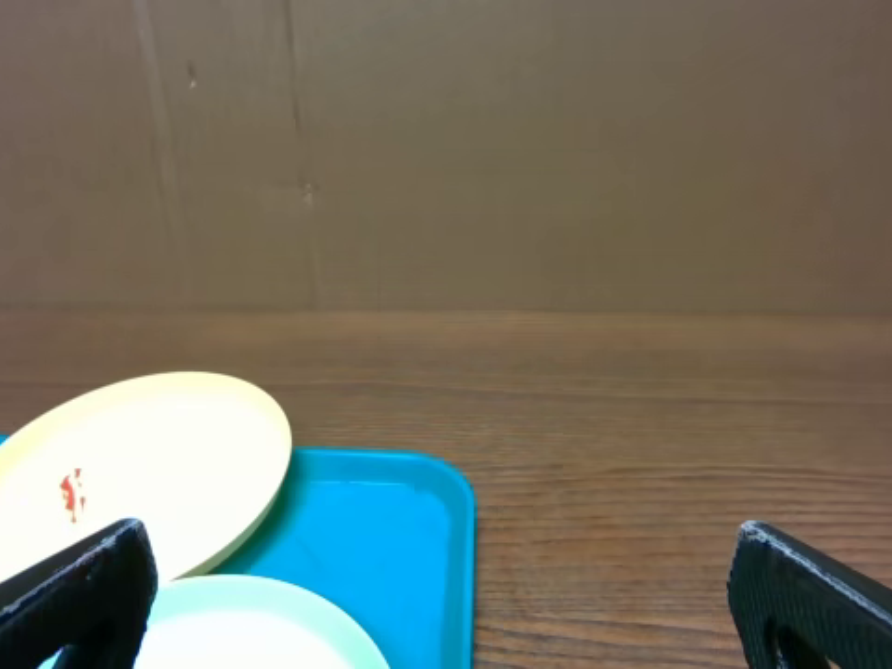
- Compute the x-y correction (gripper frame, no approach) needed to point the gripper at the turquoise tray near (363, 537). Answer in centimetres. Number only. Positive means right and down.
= (-4.4, 17.6)
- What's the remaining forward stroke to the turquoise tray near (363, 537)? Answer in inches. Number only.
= 7.4
